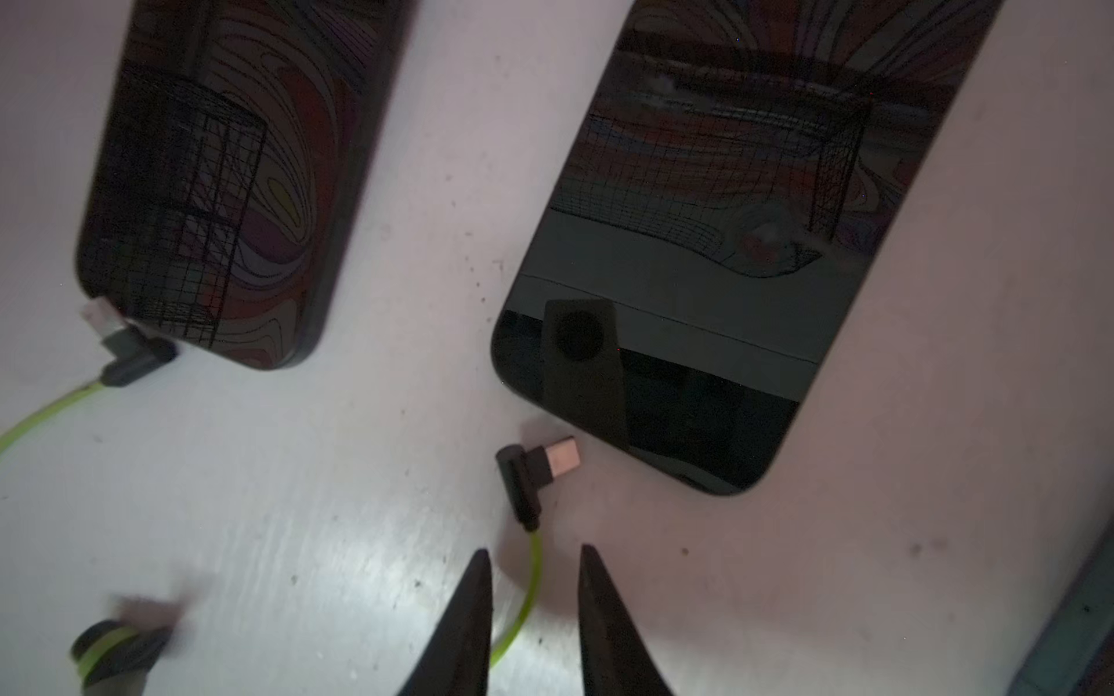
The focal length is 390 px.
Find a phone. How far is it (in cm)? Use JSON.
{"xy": [748, 153], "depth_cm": 9.2}
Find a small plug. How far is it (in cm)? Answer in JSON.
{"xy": [528, 470], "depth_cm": 9.8}
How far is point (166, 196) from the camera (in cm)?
10.6
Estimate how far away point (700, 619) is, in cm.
10.0
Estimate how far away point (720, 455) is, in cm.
9.4
